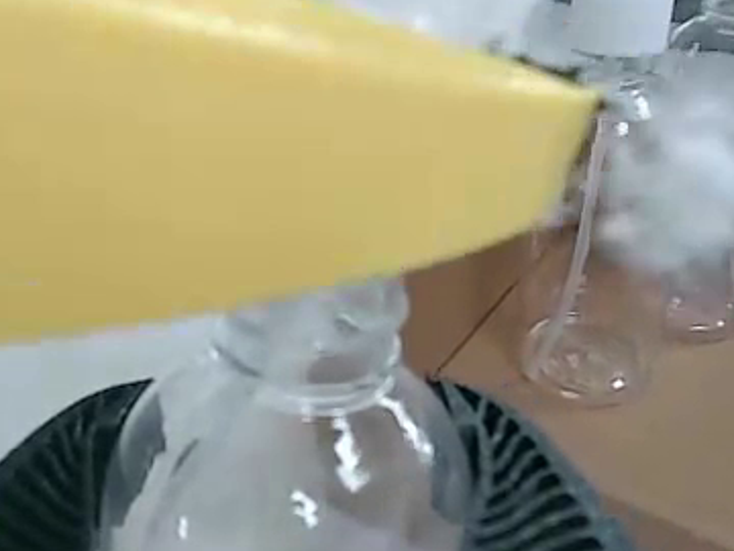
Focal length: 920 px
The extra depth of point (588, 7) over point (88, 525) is 14cm.
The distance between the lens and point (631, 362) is 29cm.
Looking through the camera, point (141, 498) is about 10cm away.
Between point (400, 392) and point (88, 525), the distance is 4cm.
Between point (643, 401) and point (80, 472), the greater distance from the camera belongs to point (643, 401).
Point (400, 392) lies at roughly 11cm from the camera.
